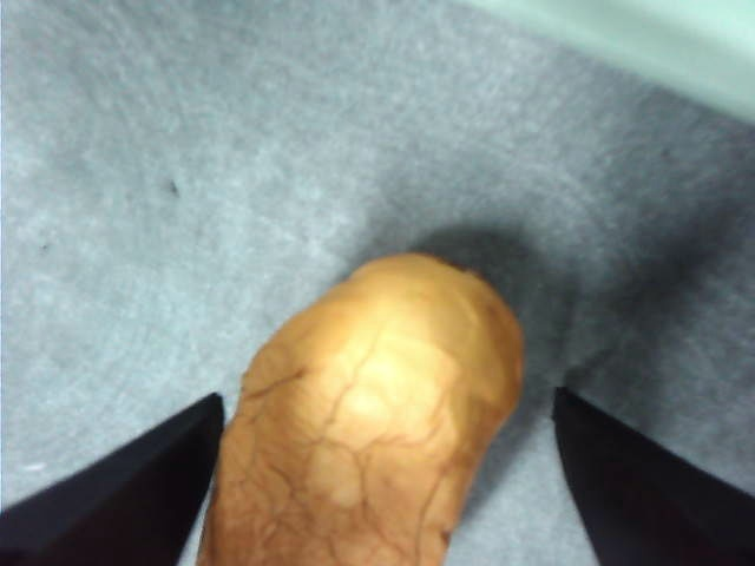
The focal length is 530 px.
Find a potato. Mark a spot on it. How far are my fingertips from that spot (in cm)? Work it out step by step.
Where the fingertips would meet: pixel (391, 409), depth ≈ 12.3 cm
Potato: pixel (375, 400), depth ≈ 8.7 cm
Ahead = object depth - fingertip depth = 8.7 - 12.3 = -3.6 cm
Right of the fingertips ≈ -0.3 cm
Down from the fingertips ≈ -1.0 cm
Straight-line distance = sqrt(ahead^2 + right^2 + down^2) = sqrt((-3.6)^2 + (-0.3)^2 + (-1.0)^2) = 3.7 cm
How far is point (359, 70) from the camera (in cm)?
12.8
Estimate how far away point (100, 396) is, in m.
0.156
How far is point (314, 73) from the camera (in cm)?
13.1
